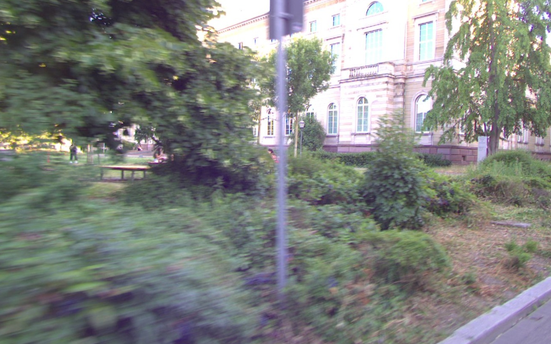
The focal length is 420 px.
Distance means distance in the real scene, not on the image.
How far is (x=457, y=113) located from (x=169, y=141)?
28.2m

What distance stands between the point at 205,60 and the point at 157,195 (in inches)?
83.0

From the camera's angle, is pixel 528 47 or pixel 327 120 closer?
pixel 528 47

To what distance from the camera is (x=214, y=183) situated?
20.8ft

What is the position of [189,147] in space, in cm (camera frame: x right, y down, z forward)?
(-125, -35, 604)

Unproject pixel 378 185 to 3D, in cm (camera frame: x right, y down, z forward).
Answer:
(166, 21, 686)

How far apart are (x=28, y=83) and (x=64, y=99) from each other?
16.5 inches

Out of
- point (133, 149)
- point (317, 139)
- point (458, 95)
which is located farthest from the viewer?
point (317, 139)

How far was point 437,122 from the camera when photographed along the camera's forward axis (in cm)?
3058

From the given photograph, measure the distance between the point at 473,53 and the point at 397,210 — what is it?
25711 mm

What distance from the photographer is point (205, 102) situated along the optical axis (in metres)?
6.09

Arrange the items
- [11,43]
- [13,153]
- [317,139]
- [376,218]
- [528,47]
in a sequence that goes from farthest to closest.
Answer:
[317,139]
[528,47]
[376,218]
[11,43]
[13,153]

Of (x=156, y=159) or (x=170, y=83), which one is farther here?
(x=170, y=83)

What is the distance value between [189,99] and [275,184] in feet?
7.43

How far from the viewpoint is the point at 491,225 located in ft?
26.4

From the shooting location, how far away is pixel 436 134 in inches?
1442

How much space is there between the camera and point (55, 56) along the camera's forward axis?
437 cm

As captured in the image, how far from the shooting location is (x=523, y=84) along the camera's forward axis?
2894 centimetres

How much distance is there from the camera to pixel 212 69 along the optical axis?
6386 millimetres

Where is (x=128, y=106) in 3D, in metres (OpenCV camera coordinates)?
(-1.88, -0.81, 5.27)

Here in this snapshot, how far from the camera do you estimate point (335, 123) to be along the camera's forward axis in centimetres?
4728

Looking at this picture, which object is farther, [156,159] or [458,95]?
[458,95]

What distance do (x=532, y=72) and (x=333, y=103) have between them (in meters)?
20.4
